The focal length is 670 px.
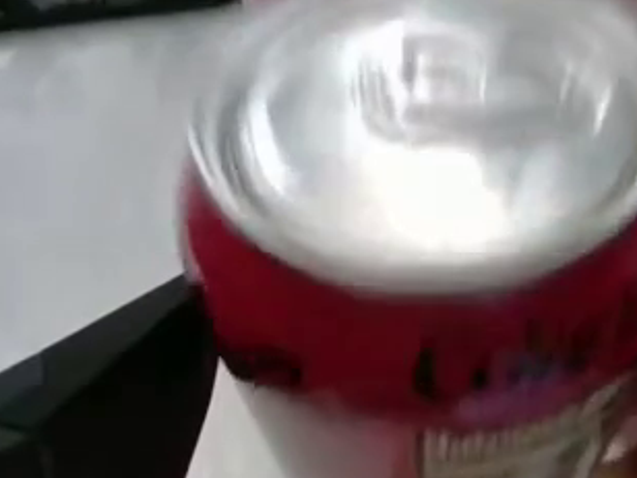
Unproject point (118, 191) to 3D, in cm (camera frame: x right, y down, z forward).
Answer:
(-14.1, -3.5, 49.8)

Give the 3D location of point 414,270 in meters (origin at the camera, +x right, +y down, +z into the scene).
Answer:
(0.010, 0.003, 0.068)

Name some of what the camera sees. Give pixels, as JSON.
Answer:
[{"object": "red can", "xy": [437, 255]}]

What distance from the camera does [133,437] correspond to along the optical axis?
8.5 cm

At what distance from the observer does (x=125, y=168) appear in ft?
1.687

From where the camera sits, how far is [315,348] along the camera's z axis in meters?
0.078

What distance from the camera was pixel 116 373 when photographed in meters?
0.079

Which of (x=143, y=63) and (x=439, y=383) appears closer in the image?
(x=439, y=383)

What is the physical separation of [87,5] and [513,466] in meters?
0.666

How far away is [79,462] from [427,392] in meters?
0.037

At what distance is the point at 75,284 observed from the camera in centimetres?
44.5

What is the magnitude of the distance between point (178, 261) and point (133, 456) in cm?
36.9

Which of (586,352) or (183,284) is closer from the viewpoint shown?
(586,352)

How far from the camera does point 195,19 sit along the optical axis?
25.44 inches

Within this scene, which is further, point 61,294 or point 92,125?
point 92,125

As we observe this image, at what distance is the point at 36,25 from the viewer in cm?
66.0

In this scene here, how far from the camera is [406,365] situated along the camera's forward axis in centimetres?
7.4
